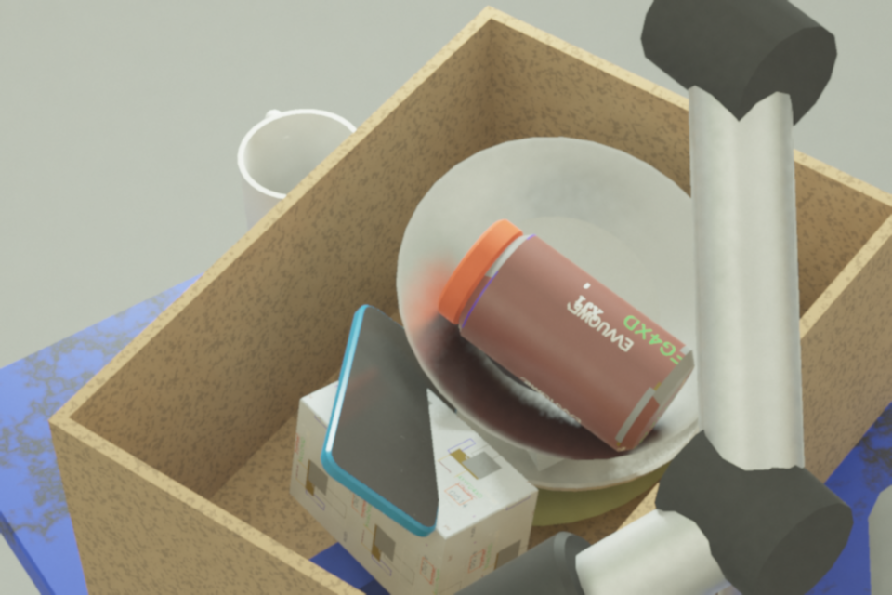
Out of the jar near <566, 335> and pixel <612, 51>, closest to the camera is the jar near <566, 335>.
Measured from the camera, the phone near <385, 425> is 1.5 m away.
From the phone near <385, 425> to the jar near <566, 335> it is 0.1 m.
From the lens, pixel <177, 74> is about 3.0 m away.
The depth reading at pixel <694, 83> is 1.1 m.
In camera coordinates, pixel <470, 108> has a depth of 1.7 m.
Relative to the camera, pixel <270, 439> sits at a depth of 1.7 m.
